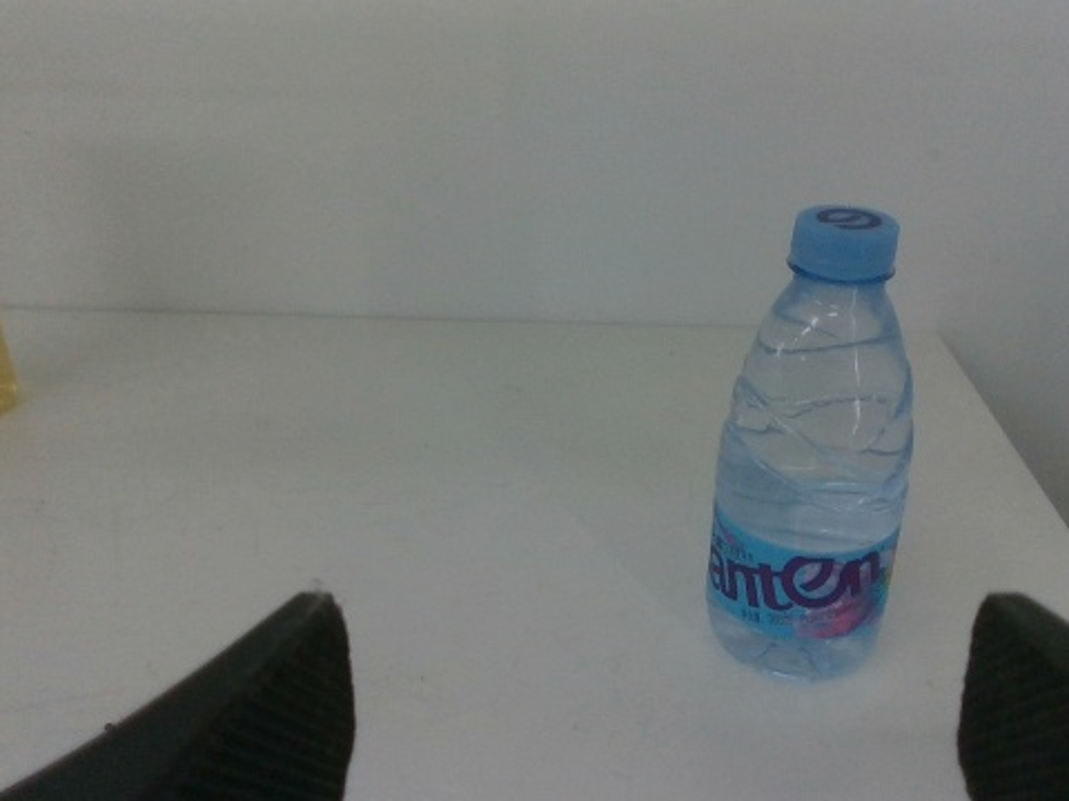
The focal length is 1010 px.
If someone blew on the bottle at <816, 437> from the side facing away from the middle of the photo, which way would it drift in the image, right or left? left
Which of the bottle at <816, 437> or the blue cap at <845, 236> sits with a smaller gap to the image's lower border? the bottle
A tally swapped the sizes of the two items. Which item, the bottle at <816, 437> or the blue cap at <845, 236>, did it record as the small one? the bottle
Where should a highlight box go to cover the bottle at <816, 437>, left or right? right
